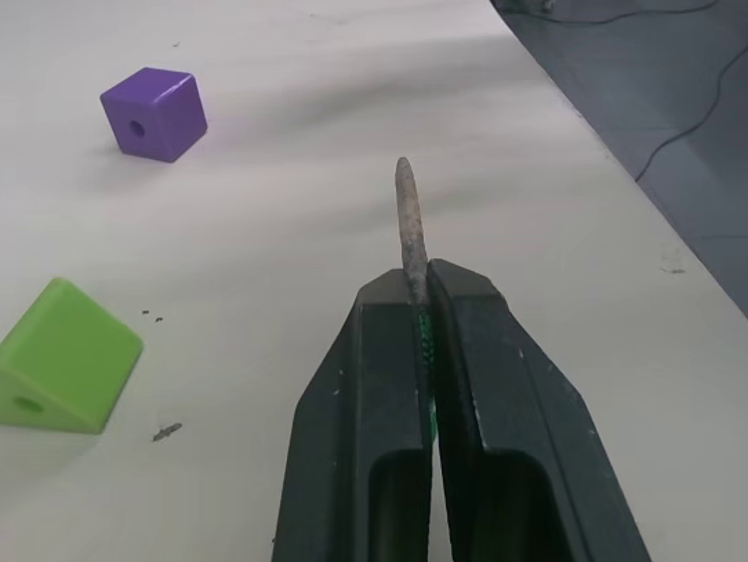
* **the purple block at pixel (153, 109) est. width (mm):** 39
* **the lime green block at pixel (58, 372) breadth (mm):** 32
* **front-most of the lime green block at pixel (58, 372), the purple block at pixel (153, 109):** lime green block
